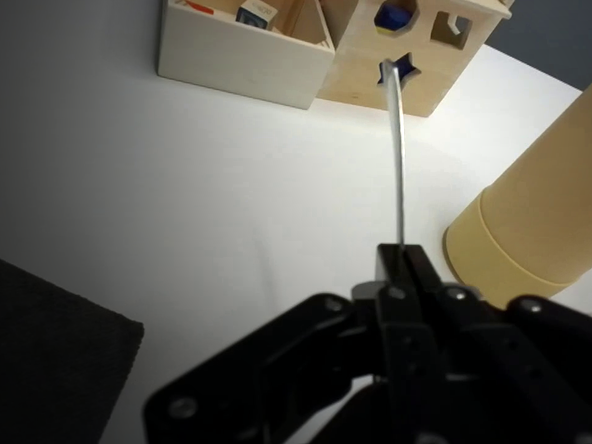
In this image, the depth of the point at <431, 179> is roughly 420mm.
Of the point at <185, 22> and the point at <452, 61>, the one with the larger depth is the point at <452, 61>.
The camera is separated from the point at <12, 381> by 172mm.
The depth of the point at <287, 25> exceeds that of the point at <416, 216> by 89mm.
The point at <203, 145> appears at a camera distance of 340mm.
